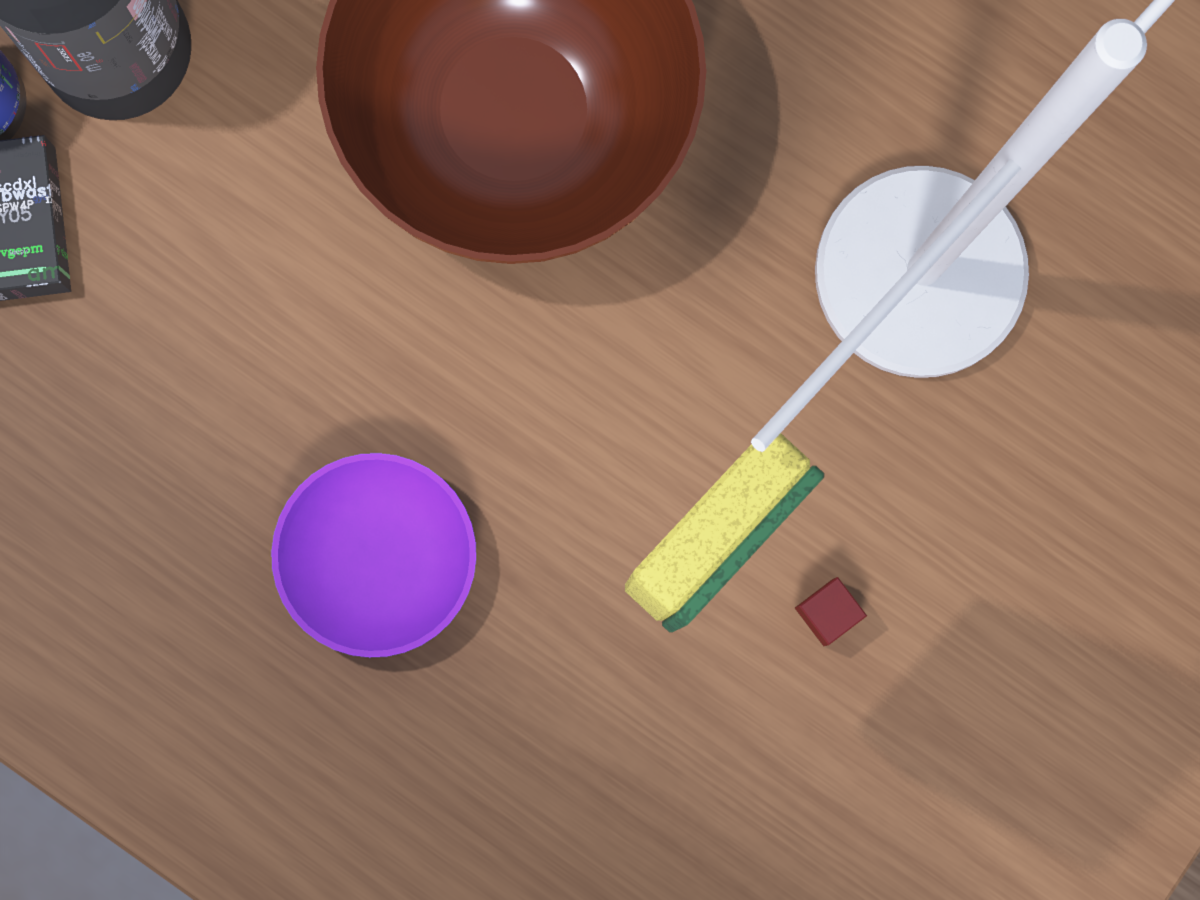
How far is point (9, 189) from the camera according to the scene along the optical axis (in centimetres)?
111.4

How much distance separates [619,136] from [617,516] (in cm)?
18.7

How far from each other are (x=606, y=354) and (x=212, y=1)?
10.43 inches

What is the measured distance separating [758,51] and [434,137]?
168 mm

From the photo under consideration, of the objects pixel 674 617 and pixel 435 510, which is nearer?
pixel 674 617

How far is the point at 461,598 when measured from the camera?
1.100 meters

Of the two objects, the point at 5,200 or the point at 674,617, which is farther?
the point at 5,200

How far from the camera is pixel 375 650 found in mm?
1096

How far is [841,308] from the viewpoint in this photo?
3.709ft

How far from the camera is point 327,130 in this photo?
107.1 centimetres

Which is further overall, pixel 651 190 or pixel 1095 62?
pixel 651 190

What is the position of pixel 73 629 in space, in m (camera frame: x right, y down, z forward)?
(-0.255, 0.087, 1.119)

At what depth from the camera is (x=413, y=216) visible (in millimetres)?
1104

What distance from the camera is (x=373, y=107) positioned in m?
1.125

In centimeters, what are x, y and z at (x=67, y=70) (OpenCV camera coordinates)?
(-24.3, -17.3, 105.6)

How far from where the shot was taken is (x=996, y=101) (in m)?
1.158

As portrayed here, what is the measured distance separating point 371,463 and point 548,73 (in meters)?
0.215
